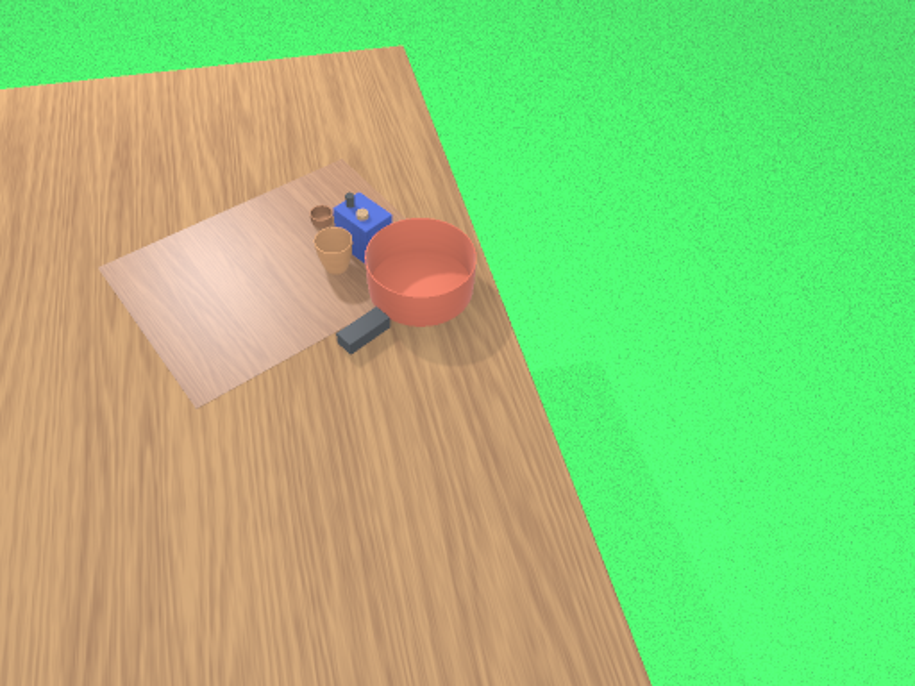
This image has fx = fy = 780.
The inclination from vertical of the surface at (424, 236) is 2°.
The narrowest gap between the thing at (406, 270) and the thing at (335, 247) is 0.03 meters.
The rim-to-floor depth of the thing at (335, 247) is 0.04 meters.
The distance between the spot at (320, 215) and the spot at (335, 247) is 0.09 meters.
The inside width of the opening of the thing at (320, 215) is 0.03 meters.
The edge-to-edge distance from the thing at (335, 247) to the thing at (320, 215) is 0.06 meters.
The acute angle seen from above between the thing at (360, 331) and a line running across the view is 44°.
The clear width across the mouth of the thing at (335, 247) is 0.05 meters.
